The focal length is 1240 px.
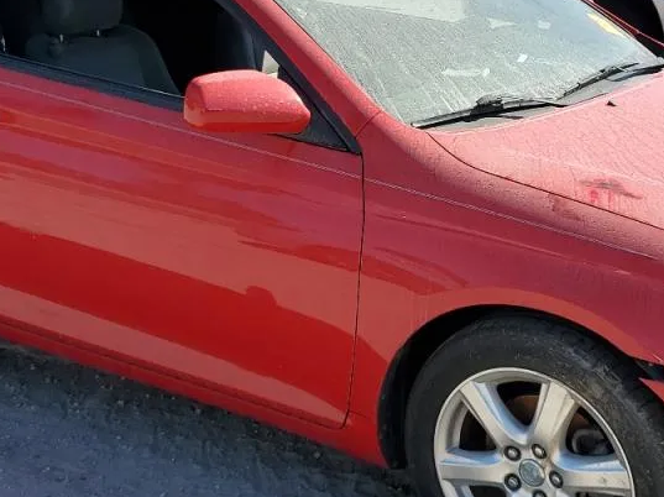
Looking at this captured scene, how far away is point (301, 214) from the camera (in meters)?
3.16

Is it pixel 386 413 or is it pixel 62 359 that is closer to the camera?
pixel 386 413

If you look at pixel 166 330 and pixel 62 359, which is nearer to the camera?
pixel 166 330

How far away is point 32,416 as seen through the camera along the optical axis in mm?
4056

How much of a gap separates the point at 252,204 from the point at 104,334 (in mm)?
727

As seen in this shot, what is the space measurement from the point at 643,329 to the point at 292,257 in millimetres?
944

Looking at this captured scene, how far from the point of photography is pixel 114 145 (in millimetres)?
3517

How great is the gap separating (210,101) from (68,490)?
1262mm

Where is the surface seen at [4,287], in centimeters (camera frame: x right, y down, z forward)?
(-101, 12, 387)

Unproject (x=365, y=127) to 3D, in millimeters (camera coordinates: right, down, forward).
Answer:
(85, -303, 3127)

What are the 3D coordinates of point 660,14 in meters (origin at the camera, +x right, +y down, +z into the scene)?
(2.34, -1.67, 8.75)

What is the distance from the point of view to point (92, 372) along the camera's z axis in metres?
4.35

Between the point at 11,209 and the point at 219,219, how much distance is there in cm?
80

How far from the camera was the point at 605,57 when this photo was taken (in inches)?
157

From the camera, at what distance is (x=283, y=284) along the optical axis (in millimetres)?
3223

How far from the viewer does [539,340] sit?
283cm

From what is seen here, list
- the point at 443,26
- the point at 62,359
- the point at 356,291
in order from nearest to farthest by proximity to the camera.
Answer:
the point at 356,291
the point at 443,26
the point at 62,359

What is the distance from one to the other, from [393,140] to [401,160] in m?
0.07

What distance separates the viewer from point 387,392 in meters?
3.15

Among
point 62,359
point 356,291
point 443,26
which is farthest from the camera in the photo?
point 62,359

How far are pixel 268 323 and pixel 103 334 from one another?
2.11 ft

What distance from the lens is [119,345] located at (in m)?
3.65
